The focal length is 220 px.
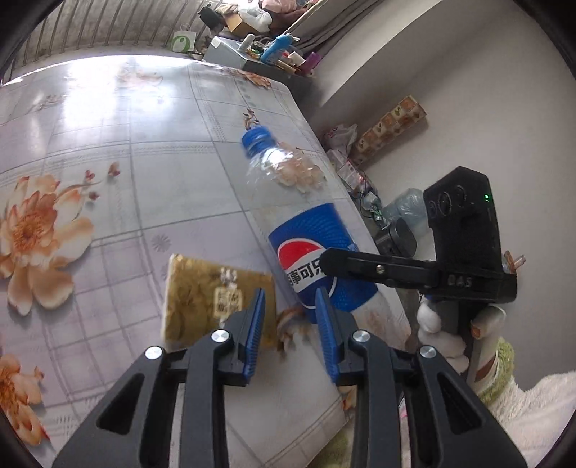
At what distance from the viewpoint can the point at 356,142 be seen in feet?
5.08

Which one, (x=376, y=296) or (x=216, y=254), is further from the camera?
(x=376, y=296)

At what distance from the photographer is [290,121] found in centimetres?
37.4

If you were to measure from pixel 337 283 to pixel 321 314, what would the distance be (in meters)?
0.06

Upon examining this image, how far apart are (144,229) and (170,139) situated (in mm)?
115

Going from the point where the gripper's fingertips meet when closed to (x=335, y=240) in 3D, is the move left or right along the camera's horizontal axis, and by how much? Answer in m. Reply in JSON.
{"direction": "right", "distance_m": 0.035}

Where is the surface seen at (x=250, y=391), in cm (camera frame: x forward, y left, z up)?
(13.2, 2.7, -10.8)

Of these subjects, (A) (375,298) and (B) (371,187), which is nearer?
(A) (375,298)

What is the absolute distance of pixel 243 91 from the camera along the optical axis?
0.33 m

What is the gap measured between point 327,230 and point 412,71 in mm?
1822

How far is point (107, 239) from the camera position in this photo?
0.397 ft

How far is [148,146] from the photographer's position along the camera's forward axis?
174mm

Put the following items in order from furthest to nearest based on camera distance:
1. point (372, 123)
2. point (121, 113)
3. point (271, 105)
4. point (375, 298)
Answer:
point (372, 123) → point (271, 105) → point (375, 298) → point (121, 113)

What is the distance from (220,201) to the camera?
0.654 feet

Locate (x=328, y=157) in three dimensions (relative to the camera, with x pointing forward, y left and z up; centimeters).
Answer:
(144.4, -27.7, 59.0)

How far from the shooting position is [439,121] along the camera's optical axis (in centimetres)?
120.6

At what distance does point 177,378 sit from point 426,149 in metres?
1.86

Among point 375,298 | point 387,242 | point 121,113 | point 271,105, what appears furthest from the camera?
point 387,242

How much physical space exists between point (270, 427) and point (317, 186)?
0.29 metres

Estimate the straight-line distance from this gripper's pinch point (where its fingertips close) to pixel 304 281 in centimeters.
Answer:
3.2

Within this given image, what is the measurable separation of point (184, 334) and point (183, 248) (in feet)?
0.24

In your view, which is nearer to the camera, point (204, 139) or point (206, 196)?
point (206, 196)

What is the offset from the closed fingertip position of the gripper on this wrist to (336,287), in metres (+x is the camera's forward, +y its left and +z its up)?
(0.022, -0.034, 0.002)

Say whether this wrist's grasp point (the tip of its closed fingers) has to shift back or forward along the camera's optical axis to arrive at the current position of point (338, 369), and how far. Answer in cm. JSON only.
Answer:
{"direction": "back", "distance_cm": 6.5}

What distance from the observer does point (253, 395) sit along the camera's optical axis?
0.432 feet

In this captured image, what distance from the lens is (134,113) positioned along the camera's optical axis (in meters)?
0.18

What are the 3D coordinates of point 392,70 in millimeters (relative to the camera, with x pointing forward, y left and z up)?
(1042, -705, 1166)
